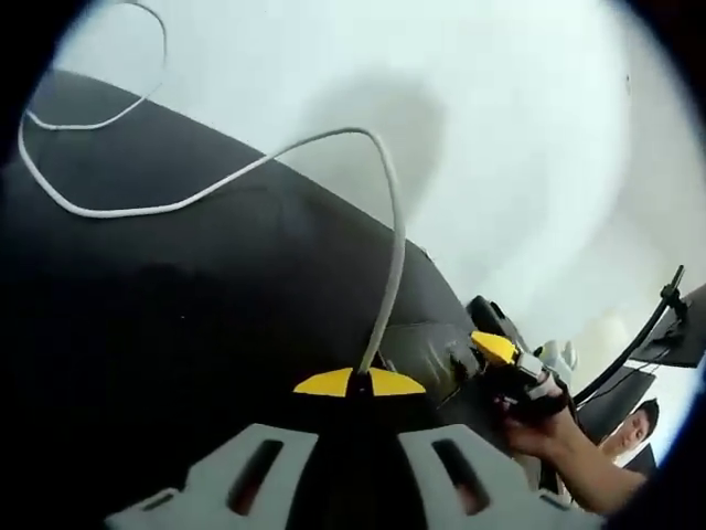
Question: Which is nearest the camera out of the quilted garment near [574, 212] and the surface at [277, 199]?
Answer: not in frame

Question: The black table near [167, 320] closer than 1.3 inches to the lens? Return a boolean.
Answer: false

Question: Which is the more distant of the surface at [458, 167] and the surface at [466, 86]?
Answer: the surface at [458, 167]

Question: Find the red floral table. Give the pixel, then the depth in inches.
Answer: no red floral table in view

Question: How much more distant from the viewpoint is the surface at [314, 290] than the surface at [257, 304] in inches?
Answer: 1.8 inches

